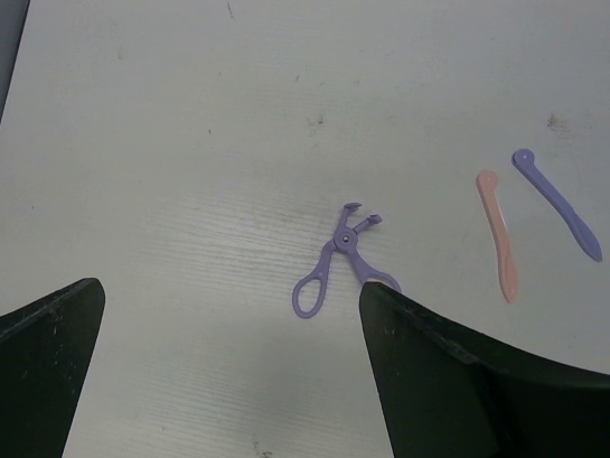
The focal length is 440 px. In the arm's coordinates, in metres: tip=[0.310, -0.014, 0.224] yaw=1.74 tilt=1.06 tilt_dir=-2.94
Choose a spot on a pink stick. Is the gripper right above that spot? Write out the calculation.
Pink stick: at (506, 256)
Going straight down, the gripper lands at: (255, 304)
Offset right in the picture ≈ 0.198 m
Offset up in the picture ≈ 0.037 m
Picture right, in the arm's axes = (cos(yaw), sin(yaw)) = (cos(1.74), sin(1.74)) = (-0.168, 0.986)
Picture up, in the arm's axes = (-sin(yaw), cos(yaw)) = (-0.986, -0.168)
Move = offset right × picture right + offset up × picture up = 0.198 × (-0.168, 0.986) + 0.037 × (-0.986, -0.168) = (-0.070, 0.189) m
New position = tip + move = (0.310, -0.014) + (-0.070, 0.189) = (0.240, 0.175) m
Length of the move = √((-0.070)² + 0.189²) = 0.202 m
Lined up (within 0.02 m)? 0.202 ≥ 0.02, so no
